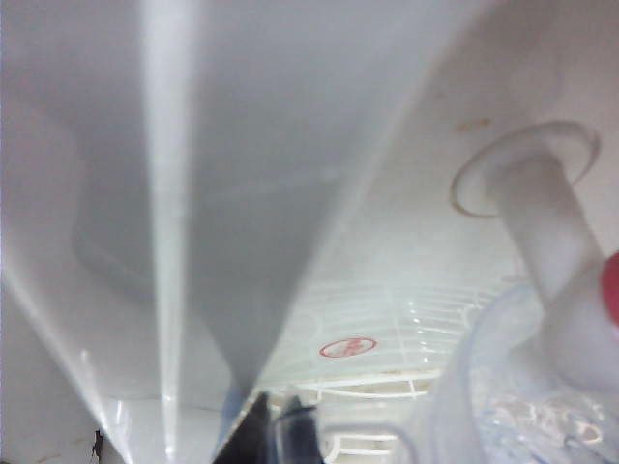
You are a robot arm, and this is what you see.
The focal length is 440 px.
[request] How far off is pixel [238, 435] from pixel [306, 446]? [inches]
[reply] 0.5 inches
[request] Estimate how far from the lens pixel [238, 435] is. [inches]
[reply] 3.2 inches
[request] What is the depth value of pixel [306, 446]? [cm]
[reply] 8.0 centimetres
